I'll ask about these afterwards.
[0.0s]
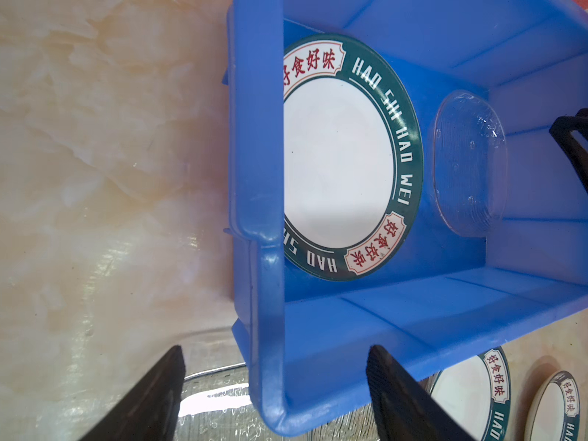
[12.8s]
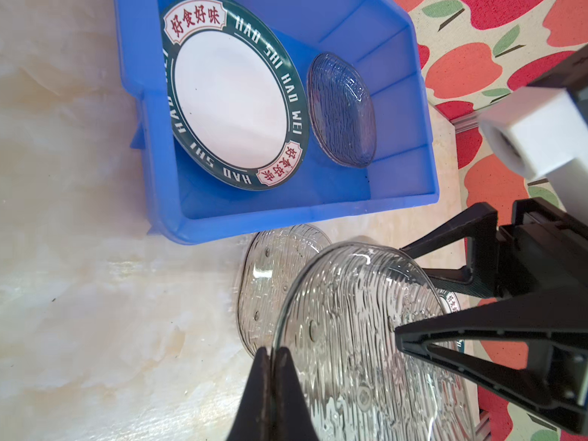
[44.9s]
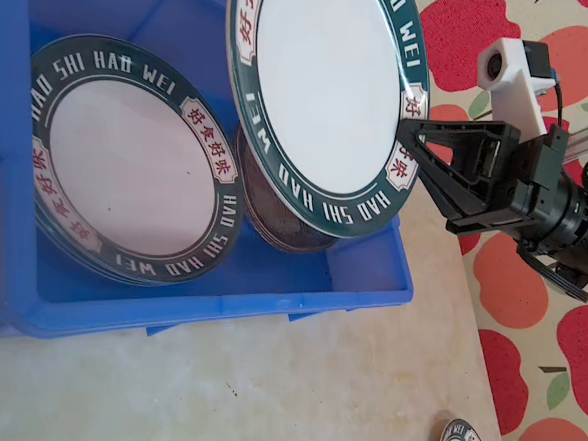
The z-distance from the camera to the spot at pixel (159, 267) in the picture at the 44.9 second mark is 311 millimeters.
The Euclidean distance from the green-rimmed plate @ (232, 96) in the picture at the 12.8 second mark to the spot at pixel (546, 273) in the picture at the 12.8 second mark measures 264 millimeters.
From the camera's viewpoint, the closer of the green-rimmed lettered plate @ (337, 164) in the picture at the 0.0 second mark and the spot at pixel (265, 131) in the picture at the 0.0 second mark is the spot at pixel (265, 131) in the picture at the 0.0 second mark.
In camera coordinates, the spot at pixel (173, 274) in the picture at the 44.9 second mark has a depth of 314 millimeters.
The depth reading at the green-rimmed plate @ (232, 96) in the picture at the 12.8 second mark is 249 millimeters.
